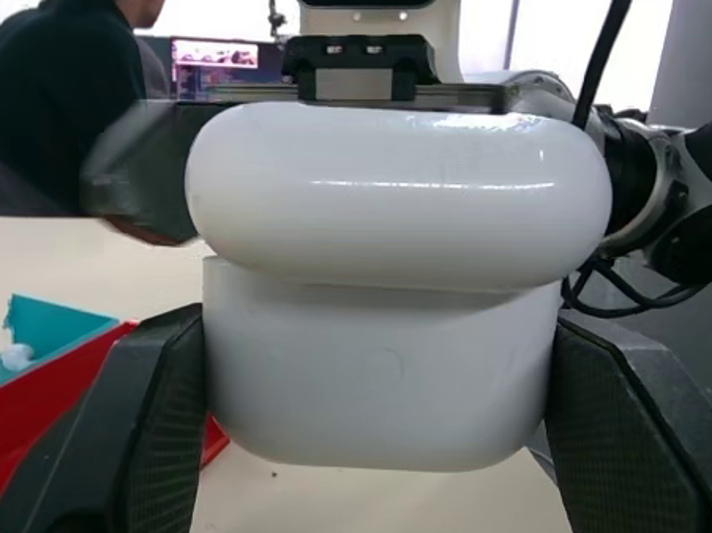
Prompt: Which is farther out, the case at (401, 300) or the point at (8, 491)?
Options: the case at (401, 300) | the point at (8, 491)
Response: the case at (401, 300)

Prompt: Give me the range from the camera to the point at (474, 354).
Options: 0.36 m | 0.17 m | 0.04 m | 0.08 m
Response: 0.08 m

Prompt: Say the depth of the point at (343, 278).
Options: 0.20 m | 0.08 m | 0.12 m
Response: 0.08 m

